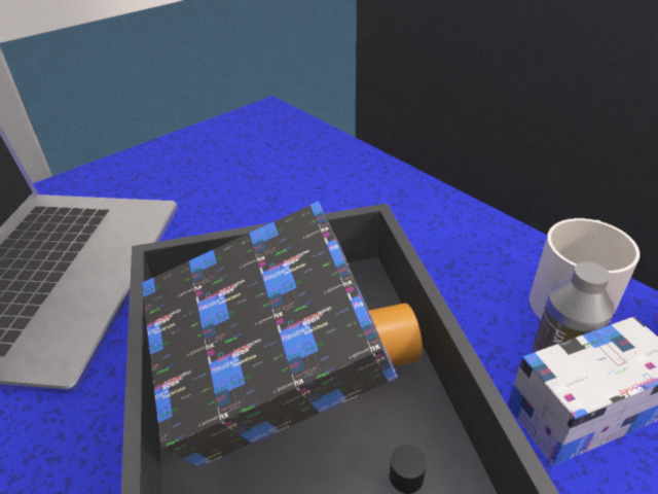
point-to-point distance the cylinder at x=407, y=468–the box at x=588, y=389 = 16 centimeters
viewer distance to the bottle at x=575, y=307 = 50 centimeters
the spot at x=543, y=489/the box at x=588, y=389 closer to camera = the spot at x=543, y=489
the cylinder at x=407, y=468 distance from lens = 44 centimeters
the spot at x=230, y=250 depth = 49 centimeters
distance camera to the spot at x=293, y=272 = 46 centimeters
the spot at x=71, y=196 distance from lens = 82 centimeters
